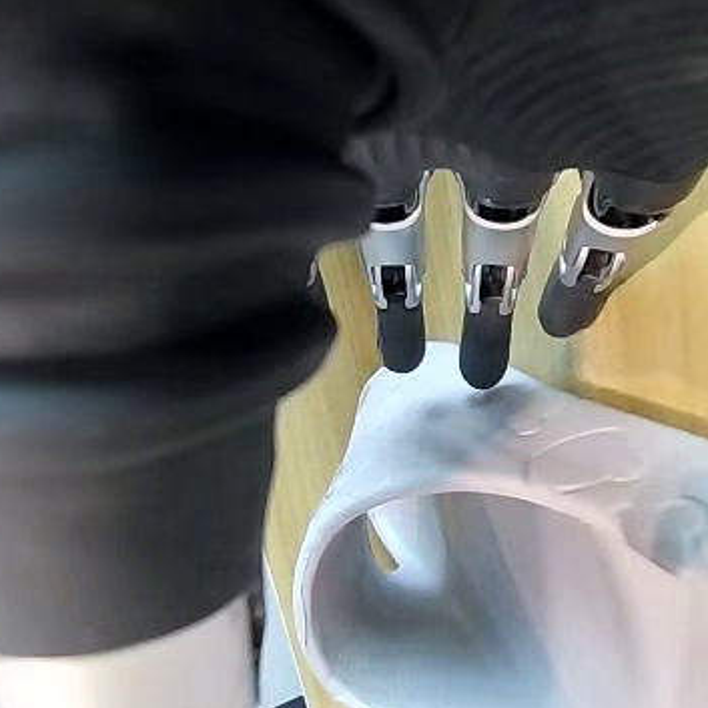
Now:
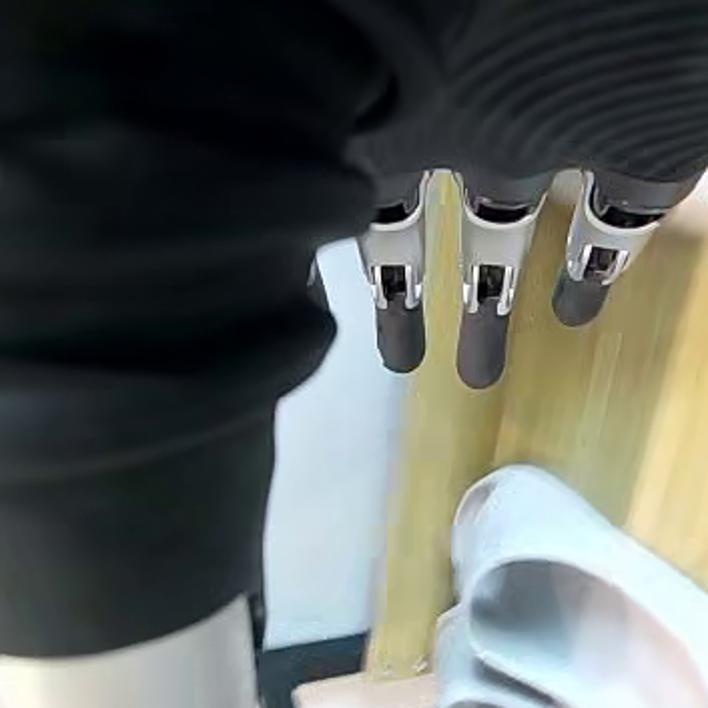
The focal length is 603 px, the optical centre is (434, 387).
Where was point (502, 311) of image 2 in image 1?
on the gripper
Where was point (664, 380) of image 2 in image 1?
hidden
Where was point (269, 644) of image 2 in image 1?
out of view
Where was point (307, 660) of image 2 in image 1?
out of view
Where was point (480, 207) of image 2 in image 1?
on the gripper
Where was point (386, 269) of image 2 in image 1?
on the gripper
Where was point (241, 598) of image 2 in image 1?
on the gripper
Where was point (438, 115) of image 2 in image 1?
on the gripper
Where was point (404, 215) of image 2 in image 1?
on the gripper
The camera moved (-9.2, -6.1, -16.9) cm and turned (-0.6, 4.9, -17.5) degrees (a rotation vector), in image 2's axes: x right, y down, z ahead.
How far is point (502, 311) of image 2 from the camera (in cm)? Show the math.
Match in image 1: it moves with the camera, so can't triangulate
Estimated depth ≈ 15.0 cm
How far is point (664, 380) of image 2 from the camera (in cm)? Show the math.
Match in image 1: hidden, so can't triangulate
Estimated depth ≈ 27.9 cm
